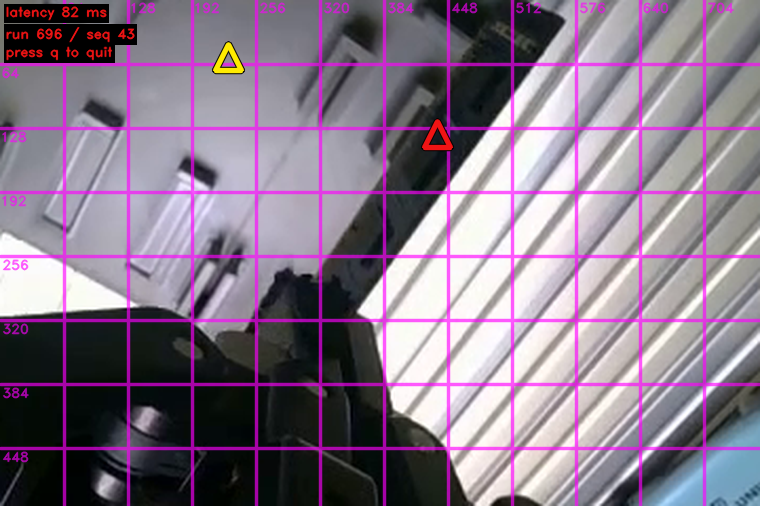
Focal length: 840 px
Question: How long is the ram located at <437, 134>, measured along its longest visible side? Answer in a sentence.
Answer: The object referred to as the ram located at <437, 134> is roughly 5.9 cm long.

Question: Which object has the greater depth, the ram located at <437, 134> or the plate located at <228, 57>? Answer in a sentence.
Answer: Of the ram located at <437, 134> and the plate located at <228, 57>, the more distant from the viewpoint is the plate.

